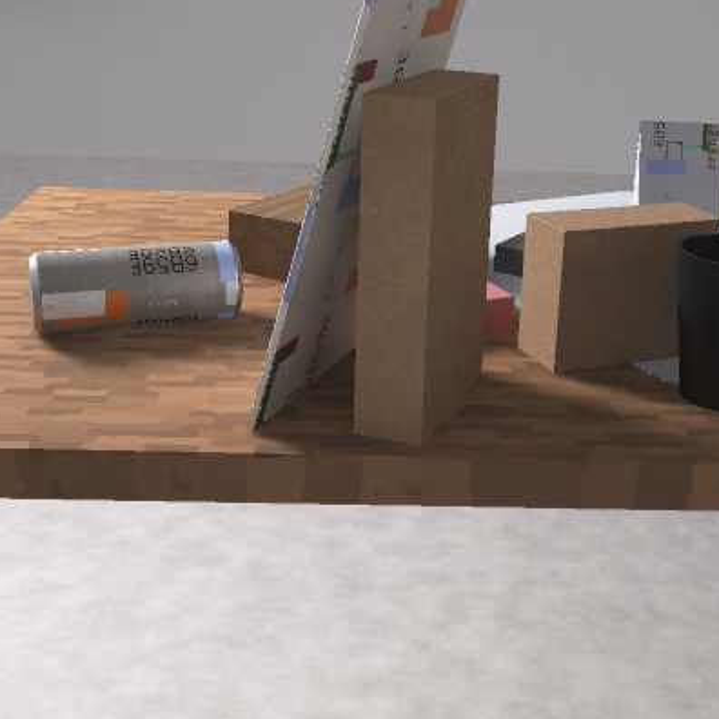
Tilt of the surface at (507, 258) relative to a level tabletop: 89°
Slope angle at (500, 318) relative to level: 90°
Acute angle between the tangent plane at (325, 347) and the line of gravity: 15°
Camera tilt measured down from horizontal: 21°
